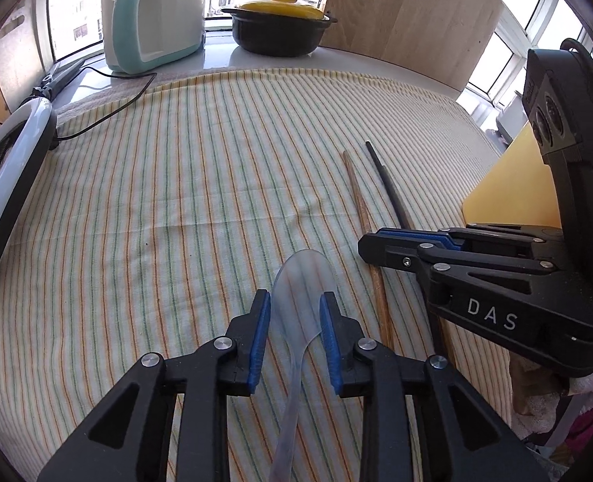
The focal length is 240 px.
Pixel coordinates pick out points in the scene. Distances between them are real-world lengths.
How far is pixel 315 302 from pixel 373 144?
6.66 inches

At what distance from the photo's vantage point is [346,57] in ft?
1.212

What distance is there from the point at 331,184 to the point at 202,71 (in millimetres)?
231

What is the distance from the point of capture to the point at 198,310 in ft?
0.382

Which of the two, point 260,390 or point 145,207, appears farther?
point 145,207

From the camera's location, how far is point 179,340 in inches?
4.18

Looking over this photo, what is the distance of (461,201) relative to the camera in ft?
0.705

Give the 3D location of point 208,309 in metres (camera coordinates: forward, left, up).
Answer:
(0.118, 0.046, -0.036)

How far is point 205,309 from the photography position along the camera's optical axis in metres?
0.118

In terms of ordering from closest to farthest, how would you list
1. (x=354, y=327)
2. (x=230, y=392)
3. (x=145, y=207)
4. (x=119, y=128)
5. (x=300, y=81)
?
(x=230, y=392)
(x=354, y=327)
(x=145, y=207)
(x=119, y=128)
(x=300, y=81)

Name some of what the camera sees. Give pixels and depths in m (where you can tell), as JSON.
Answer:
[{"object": "clear plastic spoon", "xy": [300, 295]}, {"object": "striped cloth", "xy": [175, 194], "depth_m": 0.145}]

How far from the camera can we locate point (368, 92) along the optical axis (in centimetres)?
28.3

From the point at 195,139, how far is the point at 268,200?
86mm

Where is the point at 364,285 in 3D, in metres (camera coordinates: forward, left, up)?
(0.145, -0.043, -0.028)

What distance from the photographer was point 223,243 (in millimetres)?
137

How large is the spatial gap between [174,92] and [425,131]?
31.3 centimetres

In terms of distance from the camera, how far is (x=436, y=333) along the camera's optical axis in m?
0.135

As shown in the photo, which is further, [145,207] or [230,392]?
[145,207]
